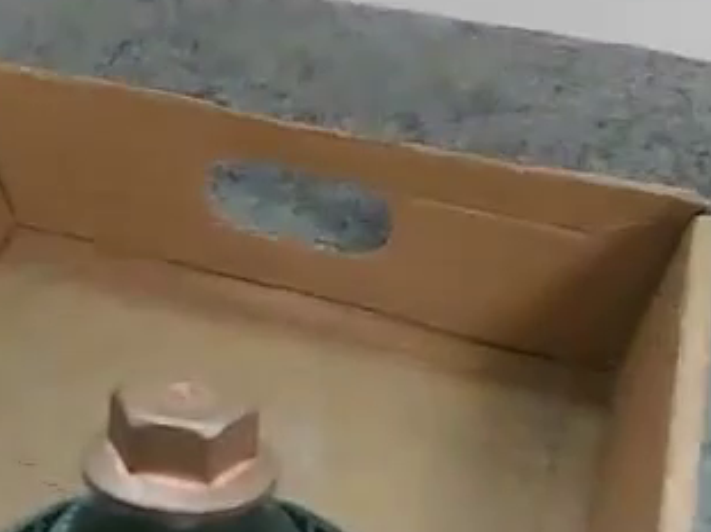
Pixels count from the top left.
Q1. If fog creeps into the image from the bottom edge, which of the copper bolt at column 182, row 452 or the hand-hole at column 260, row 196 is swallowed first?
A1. the copper bolt

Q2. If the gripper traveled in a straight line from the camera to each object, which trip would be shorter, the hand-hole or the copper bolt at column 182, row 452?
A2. the copper bolt

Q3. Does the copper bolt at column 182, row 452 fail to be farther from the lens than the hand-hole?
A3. yes

